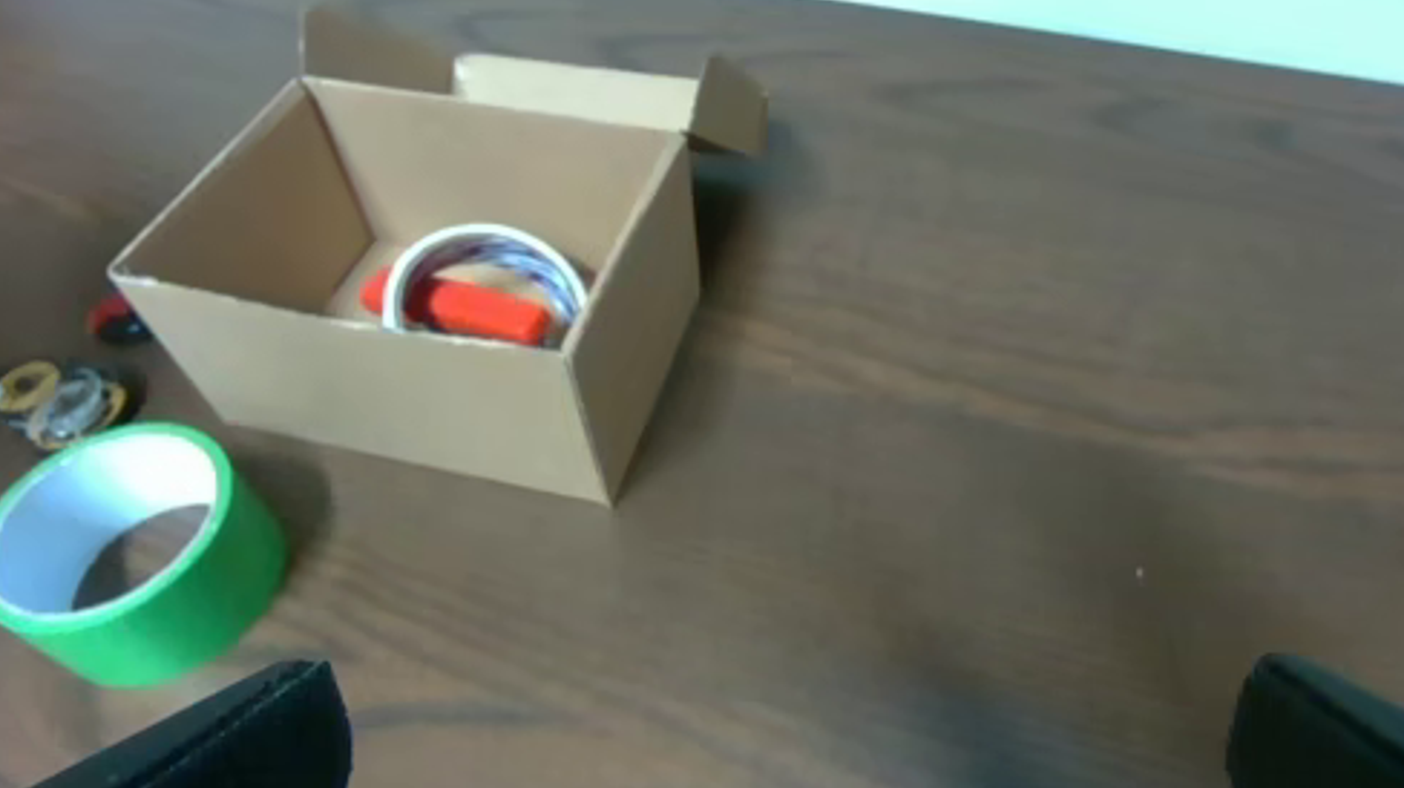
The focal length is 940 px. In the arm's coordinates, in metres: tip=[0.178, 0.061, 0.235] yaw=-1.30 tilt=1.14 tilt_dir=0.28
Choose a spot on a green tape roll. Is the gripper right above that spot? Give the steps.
Green tape roll: at (148, 467)
Going straight down, the gripper lands: below the picture
Gap right in the picture ≈ -0.267 m
Gap up in the picture ≈ 0.185 m
Picture right, in the arm's axes = (cos(yaw), sin(yaw)) = (cos(-1.30), sin(-1.30)) = (0.267, -0.964)
Picture up, in the arm's axes = (-sin(yaw), cos(yaw)) = (0.964, 0.267)
Move = gap right × picture right + gap up × picture up = -0.267 × (0.267, -0.964) + 0.185 × (0.964, 0.267) = (0.107, 0.307) m
Goal = tip + move = (0.178, 0.061) + (0.107, 0.307) = (0.285, 0.368) m
Length of the move = √(0.107² + 0.307²) = 0.325 m
Lined up (within 0.02 m)? 0.325 ≥ 0.02, so no
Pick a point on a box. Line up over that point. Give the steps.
Box: at (418, 136)
Going straight down, the gripper lands: below the picture
Gap right in the picture ≈ -0.181 m
Gap up in the picture ≈ 0.343 m
Picture right, in the arm's axes = (cos(yaw), sin(yaw)) = (cos(-1.30), sin(-1.30)) = (0.267, -0.964)
Picture up, in the arm's axes = (-sin(yaw), cos(yaw)) = (0.964, 0.267)
Move = gap right × picture right + gap up × picture up = -0.181 × (0.267, -0.964) + 0.343 × (0.964, 0.267) = (0.282, 0.266) m
Goal = tip + move = (0.178, 0.061) + (0.282, 0.266) = (0.460, 0.327) m
Length of the move = √(0.282² + 0.266²) = 0.388 m
Already lined up (within 0.02 m)? 0.388 ≥ 0.02, so no
